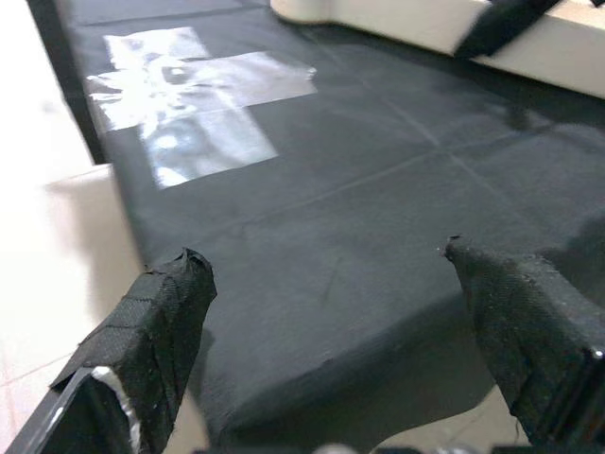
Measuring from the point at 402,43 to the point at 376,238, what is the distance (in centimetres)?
21.5

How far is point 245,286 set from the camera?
161 mm

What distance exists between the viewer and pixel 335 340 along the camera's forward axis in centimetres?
14.9

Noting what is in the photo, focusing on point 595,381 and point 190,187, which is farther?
point 190,187

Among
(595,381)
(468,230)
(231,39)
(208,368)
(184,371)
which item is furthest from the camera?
(231,39)

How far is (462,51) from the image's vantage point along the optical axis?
28.5 cm

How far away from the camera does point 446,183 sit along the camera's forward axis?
20.9 centimetres

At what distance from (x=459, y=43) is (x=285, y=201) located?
7.89 inches

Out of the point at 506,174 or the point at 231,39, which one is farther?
the point at 231,39

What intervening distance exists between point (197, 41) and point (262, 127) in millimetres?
120

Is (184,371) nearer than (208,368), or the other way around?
(184,371)

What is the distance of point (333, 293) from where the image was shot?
0.532ft

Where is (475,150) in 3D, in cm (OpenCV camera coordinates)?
(10.5, -4.9, 22.8)

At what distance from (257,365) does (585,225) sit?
0.177 m

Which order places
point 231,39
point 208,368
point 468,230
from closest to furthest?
point 208,368
point 468,230
point 231,39

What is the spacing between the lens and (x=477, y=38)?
0.890 ft

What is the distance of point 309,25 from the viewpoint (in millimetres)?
326

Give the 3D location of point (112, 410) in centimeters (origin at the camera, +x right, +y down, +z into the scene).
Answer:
(-3.1, 2.9, 6.3)

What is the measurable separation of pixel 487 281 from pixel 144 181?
0.563 ft

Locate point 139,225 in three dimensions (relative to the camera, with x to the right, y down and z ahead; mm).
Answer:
(-78, -3, 182)

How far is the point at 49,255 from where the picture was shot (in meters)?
0.906

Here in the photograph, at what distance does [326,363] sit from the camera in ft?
0.472

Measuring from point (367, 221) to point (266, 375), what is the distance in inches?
3.50
